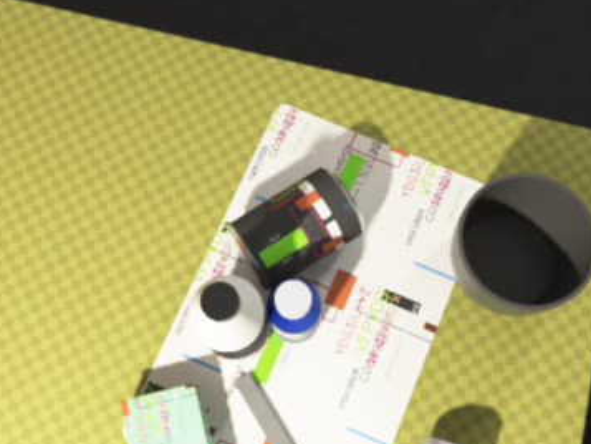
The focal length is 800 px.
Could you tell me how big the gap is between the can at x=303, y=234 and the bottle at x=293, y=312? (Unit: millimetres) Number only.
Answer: 5
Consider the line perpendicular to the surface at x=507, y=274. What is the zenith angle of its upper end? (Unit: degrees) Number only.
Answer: 0
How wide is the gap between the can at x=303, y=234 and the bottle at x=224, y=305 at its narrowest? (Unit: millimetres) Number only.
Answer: 11
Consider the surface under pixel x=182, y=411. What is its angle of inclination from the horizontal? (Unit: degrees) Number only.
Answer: 0
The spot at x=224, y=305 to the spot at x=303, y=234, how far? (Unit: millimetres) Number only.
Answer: 138
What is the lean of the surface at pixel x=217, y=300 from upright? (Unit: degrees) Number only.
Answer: 90
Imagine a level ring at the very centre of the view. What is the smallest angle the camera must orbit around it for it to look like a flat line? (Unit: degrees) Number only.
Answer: 75
